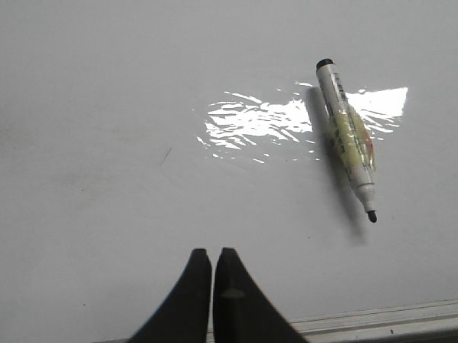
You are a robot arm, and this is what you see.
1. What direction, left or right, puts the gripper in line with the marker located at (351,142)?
Right.
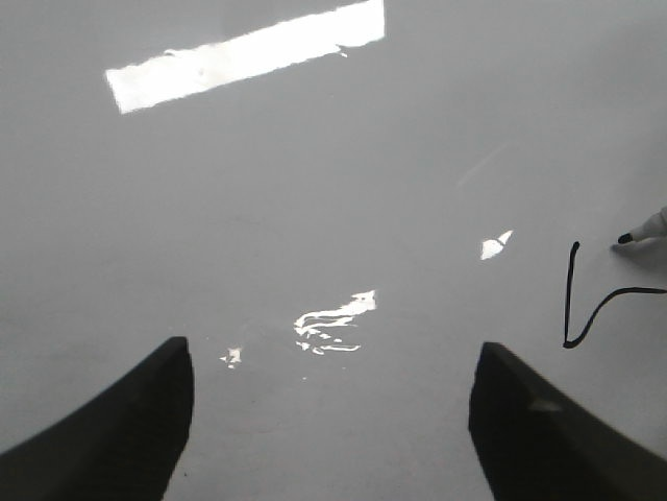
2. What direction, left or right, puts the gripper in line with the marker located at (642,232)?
Right.
